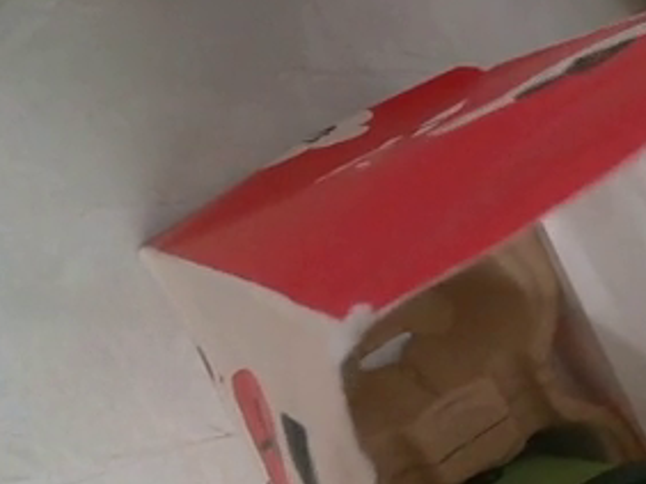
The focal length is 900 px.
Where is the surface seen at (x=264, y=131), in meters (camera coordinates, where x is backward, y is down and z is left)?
(-0.321, -0.037, 0.019)

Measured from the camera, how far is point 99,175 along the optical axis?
304 mm

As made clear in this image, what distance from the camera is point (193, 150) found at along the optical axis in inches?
12.35

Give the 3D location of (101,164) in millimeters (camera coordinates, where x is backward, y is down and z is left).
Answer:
(-304, -24, 69)

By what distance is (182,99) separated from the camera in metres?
0.31

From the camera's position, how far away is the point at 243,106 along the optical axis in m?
0.32

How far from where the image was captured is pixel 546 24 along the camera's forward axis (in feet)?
1.18

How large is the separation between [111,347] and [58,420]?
28 millimetres

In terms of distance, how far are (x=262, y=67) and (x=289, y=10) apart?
23 mm

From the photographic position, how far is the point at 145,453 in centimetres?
30.3

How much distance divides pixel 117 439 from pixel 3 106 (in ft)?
0.36

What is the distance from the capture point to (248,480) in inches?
12.29

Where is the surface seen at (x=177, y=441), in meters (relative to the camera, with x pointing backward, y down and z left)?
(-0.306, 0.067, 0.048)

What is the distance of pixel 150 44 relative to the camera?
31.1 cm

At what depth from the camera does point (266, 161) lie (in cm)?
32.1
